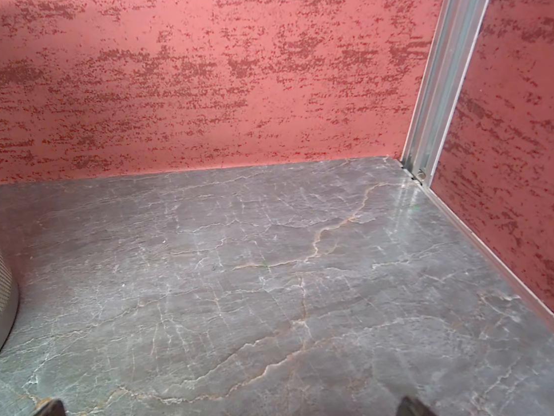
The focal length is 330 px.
> Which object, pixel (x=516, y=174) or pixel (x=244, y=147), has more distance to the camera?
Pixel (x=244, y=147).
> Which object, pixel (x=114, y=257) or pixel (x=111, y=49), has more distance to the camera?
Pixel (x=111, y=49).
> Which object, pixel (x=266, y=344) or pixel (x=351, y=132), has more distance to the camera?
Pixel (x=351, y=132).
> What's the z-distance of pixel (x=56, y=282) from the camera?
0.272 metres.
> Could you work out the distance between pixel (x=56, y=282) and pixel (x=114, y=257)?
0.054 metres.
